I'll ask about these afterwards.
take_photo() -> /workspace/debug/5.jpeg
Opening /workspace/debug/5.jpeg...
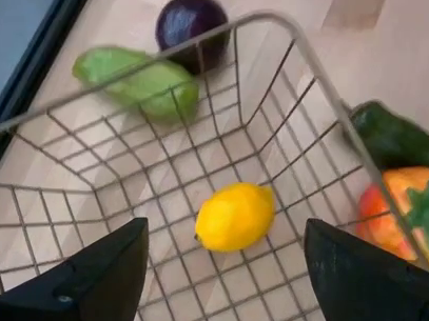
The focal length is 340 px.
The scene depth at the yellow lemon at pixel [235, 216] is 10.4 inches.
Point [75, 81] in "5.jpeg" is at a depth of 14.4 inches.
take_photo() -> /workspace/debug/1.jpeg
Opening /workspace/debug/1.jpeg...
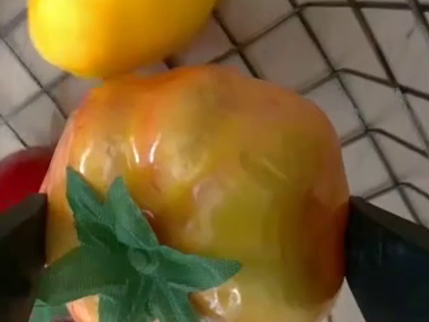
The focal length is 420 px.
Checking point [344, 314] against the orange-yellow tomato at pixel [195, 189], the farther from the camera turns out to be point [344, 314].
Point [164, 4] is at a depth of 4.7 inches.
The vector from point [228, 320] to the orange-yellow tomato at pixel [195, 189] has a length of 1.1 inches.
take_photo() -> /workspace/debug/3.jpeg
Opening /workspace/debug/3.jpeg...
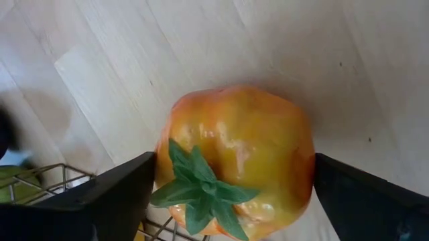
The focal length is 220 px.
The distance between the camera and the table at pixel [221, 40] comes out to 5.5 inches.
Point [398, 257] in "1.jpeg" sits 3.5 inches from the camera.
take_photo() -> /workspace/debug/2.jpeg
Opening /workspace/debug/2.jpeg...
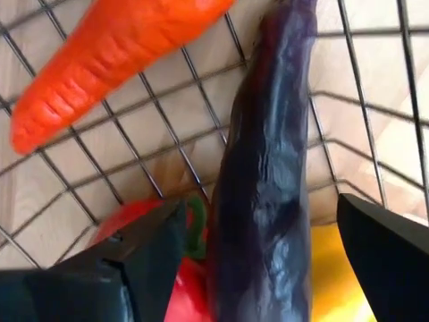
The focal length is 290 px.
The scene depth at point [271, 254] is 4.1 inches.
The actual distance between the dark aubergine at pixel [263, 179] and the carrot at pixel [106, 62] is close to 3.0 inches.
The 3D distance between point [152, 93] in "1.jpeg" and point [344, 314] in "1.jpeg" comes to 7.4 inches.
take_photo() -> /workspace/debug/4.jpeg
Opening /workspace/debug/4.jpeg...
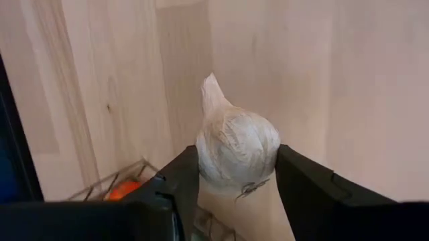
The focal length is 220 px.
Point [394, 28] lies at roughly 6.1 inches from the camera.
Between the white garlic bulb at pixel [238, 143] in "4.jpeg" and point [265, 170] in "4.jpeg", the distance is 0.7 inches.
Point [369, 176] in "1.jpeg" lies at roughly 7.6 inches from the camera.
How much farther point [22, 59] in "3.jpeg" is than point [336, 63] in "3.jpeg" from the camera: 2.3 inches.
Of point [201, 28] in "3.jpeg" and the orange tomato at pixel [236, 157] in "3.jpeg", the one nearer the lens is the orange tomato at pixel [236, 157] in "3.jpeg".
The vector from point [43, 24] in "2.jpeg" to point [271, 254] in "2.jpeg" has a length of 5.9 inches.
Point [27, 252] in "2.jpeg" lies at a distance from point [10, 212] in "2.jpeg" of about 1.4 inches.
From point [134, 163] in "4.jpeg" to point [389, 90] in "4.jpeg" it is 9.4 inches.
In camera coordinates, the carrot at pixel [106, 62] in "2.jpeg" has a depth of 4.6 inches.
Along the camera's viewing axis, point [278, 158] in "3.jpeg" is 3.3 inches out.
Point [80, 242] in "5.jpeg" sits 12.5 inches from the camera.
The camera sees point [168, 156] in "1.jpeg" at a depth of 3.3 inches.
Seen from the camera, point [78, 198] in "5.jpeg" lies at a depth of 13.0 inches.
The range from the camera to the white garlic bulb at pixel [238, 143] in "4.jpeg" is 3.8 inches.
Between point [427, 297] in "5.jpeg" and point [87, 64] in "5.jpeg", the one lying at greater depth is point [87, 64] in "5.jpeg".
